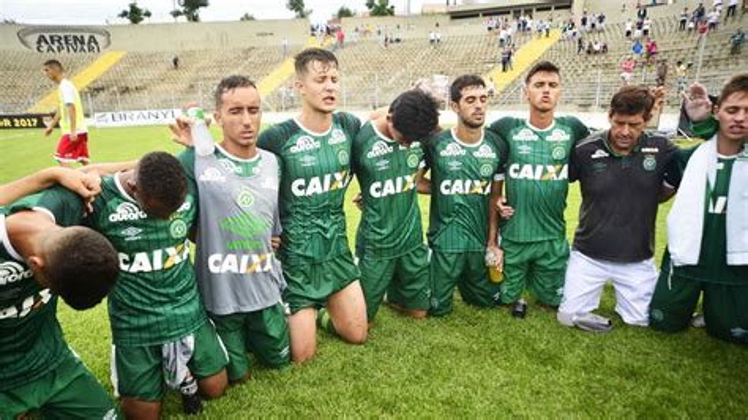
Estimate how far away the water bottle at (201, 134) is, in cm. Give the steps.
Endpoints: (192, 106), (207, 155)
Actual size ≈ 34.2 cm
Size in pixels = √((207 − 192)² + (155 − 106)²) = 51 px
Focal length ≈ 500 px
Depth = focal length × actual size / size in pixels = 500 × 34.2 / 51 = 335.3 cm
